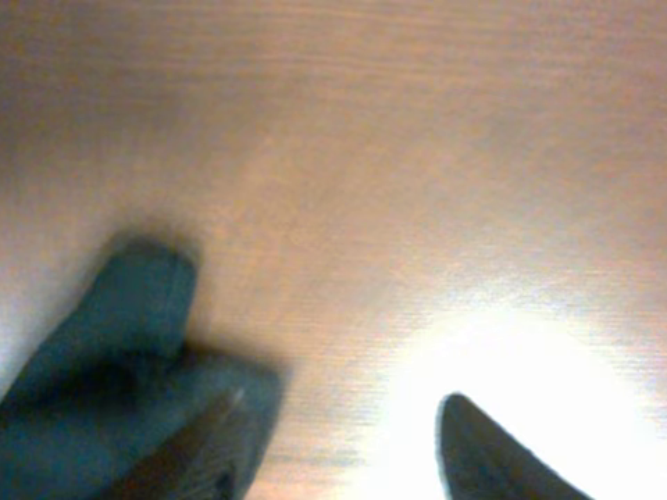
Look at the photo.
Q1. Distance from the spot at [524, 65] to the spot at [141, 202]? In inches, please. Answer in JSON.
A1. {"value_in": 6.3}

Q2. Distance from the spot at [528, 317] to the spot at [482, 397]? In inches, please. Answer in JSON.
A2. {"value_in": 1.6}

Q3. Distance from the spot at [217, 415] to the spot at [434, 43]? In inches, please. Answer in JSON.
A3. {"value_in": 6.2}

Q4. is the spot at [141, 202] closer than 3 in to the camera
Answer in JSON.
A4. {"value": false}

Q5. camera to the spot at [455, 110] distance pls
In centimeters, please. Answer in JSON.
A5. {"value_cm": 17.7}

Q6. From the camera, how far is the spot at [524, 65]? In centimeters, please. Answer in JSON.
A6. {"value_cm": 17.7}

